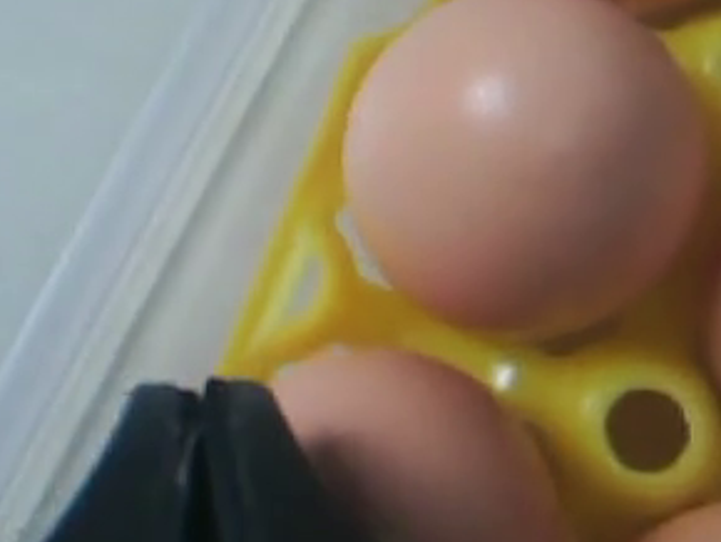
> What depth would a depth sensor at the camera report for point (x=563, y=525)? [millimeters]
144
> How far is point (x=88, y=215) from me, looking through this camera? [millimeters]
205
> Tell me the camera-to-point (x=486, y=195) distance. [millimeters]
141
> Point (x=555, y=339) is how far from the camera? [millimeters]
157
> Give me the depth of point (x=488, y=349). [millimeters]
159
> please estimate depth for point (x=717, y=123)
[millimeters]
163
